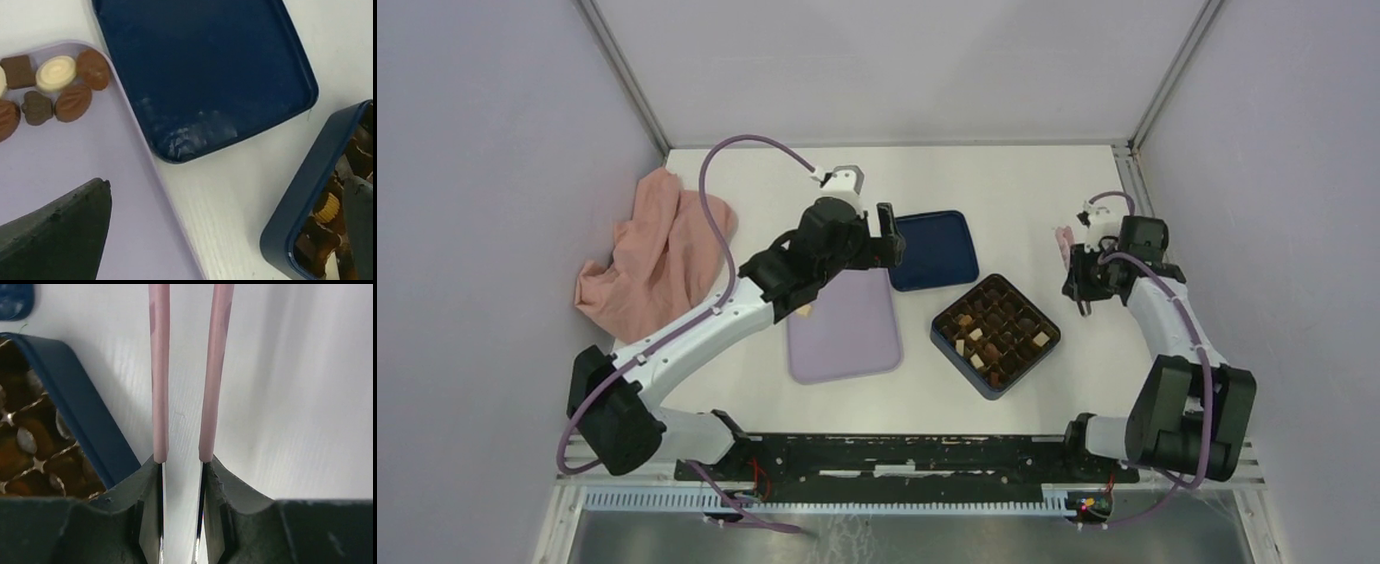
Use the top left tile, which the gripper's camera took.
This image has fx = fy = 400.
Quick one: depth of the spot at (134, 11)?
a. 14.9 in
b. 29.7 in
a
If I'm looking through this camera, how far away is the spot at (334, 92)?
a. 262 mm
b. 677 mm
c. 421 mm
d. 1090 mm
c
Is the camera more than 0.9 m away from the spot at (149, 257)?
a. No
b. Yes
a
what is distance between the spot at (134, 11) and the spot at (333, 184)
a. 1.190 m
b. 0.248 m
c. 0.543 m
b
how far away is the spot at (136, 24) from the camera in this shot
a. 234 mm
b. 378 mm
b
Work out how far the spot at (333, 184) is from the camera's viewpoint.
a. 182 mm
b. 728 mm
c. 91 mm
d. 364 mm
d
